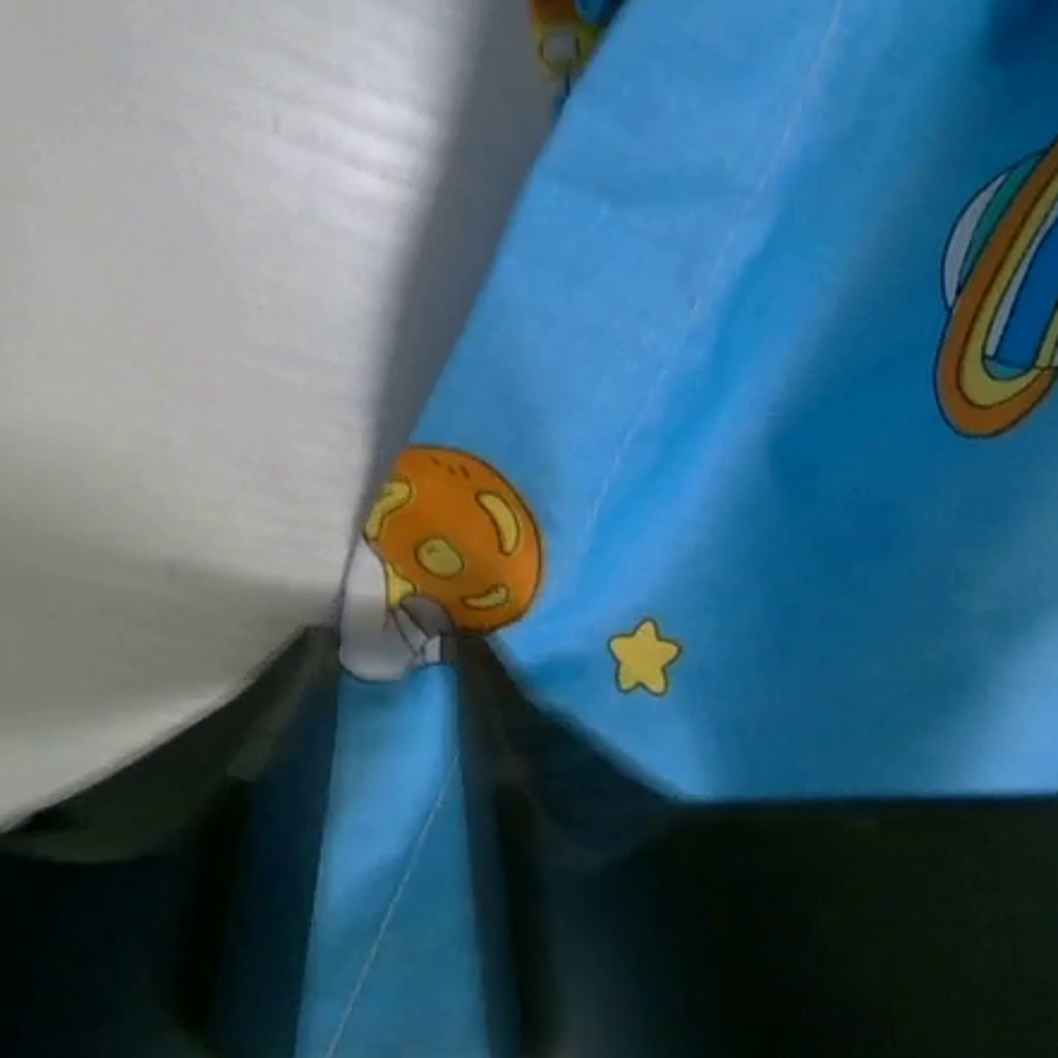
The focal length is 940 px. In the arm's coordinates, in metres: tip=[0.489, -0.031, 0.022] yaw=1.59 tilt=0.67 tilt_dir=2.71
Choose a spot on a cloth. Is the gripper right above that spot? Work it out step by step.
Cloth: at (793, 455)
Spot straight below the gripper: (388, 642)
Error right in the picture ≈ 0.064 m
Error up in the picture ≈ 0.029 m
Picture right, in the arm's axes = (cos(yaw), sin(yaw)) = (cos(1.59), sin(1.59)) = (-0.019, 1.000)
Picture up, in the arm's axes = (-sin(yaw), cos(yaw)) = (-1.000, -0.019)
Move = error right × picture right + error up × picture up = 0.064 × (-0.019, 1.000) + 0.029 × (-1.000, -0.019) = (-0.030, 0.063) m
Target = tip + move = (0.489, -0.031) + (-0.030, 0.063) = (0.459, 0.032) m
Distance to move = √((-0.030)² + 0.063²) = 0.070 m
Lined up (within 0.02 m)? 0.070 ≥ 0.02, so no
